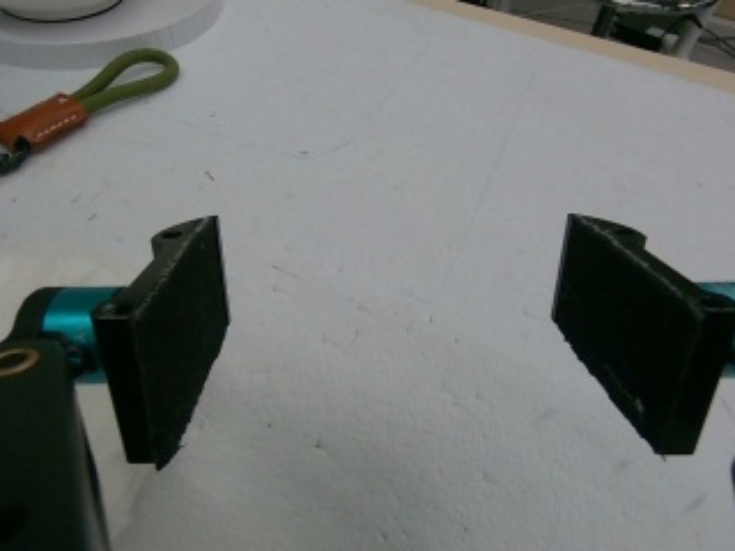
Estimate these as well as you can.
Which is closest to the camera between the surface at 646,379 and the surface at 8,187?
the surface at 646,379
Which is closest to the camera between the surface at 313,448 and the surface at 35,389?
the surface at 35,389
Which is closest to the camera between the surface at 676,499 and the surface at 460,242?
the surface at 676,499
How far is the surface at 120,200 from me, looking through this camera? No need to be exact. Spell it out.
twenty-one centimetres
